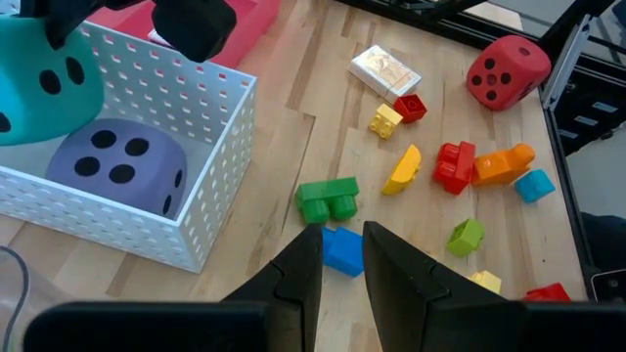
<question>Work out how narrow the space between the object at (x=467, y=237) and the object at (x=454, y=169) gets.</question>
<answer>4.7 centimetres</answer>
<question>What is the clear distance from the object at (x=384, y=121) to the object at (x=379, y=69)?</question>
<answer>4.2 centimetres</answer>
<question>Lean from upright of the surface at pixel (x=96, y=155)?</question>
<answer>88°</answer>
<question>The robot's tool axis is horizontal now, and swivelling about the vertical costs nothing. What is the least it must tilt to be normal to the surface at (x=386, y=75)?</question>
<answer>88°</answer>
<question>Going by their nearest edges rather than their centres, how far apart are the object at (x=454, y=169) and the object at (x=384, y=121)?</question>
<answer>6.3 centimetres</answer>
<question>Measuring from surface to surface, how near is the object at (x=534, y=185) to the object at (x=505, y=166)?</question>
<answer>1.3 centimetres</answer>
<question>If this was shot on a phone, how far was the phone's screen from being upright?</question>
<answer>57°</answer>
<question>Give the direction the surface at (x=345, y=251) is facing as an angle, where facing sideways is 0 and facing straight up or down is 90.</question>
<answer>88°</answer>
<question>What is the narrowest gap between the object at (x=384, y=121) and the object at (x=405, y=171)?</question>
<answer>3.2 centimetres</answer>
